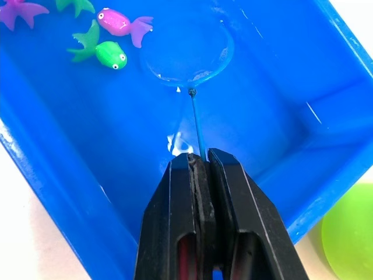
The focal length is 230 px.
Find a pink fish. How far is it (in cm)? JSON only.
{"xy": [119, 24], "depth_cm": 16.3}
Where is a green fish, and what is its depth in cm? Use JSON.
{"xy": [102, 51], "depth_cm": 15.4}
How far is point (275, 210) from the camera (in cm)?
6.3
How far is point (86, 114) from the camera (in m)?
0.16
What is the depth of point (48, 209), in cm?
8.9
